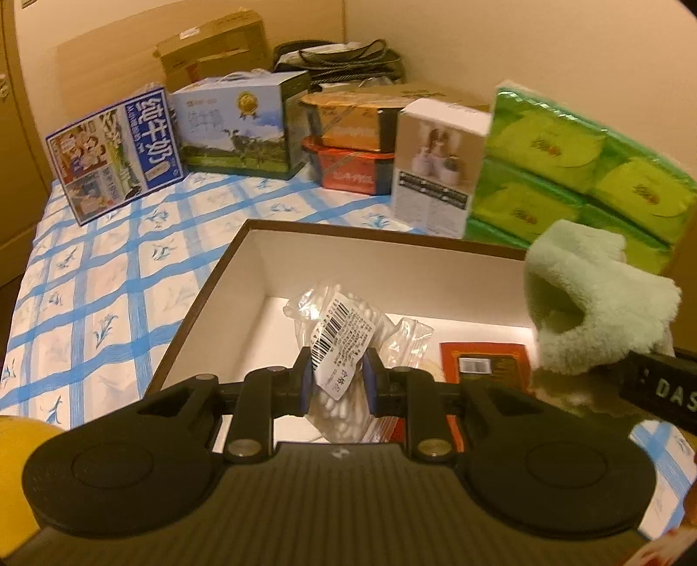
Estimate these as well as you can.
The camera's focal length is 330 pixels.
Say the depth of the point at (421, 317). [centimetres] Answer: around 37.3 centimetres
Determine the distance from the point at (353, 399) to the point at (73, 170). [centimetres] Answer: around 71.3 centimetres
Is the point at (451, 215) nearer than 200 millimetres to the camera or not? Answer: no
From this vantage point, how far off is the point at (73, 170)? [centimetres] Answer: around 48.1 centimetres
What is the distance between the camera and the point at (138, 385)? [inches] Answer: around 12.0 inches
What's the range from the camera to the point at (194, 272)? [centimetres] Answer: around 43.9 centimetres
